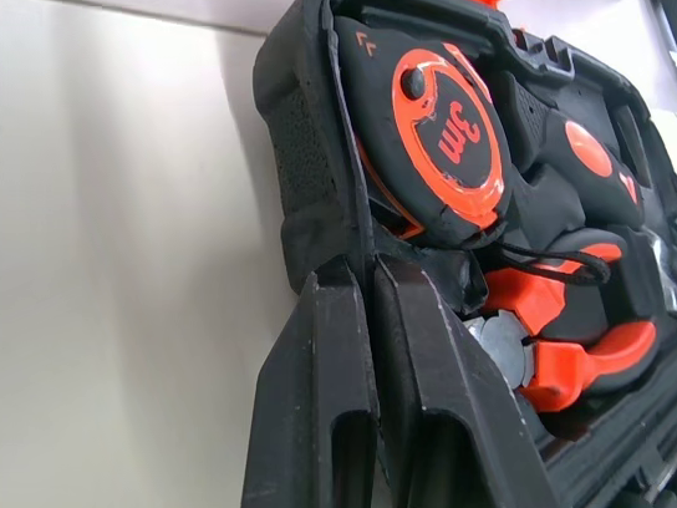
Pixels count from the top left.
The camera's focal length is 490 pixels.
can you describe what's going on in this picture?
a dark gripper is reaching in from the bottom, with its jaws at the edge of a black tool case. the case holds a black and orange tape measure and other tools with black and orange parts. it's all sitting on a pale, slightly shiny surface.
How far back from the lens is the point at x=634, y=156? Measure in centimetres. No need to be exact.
about 24cm
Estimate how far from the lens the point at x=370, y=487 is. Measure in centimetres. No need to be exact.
about 6cm
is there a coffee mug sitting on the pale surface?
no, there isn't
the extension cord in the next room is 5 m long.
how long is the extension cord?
5 m
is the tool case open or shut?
it's open, with the tools inside showing.
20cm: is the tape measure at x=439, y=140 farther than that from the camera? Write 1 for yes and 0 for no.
0
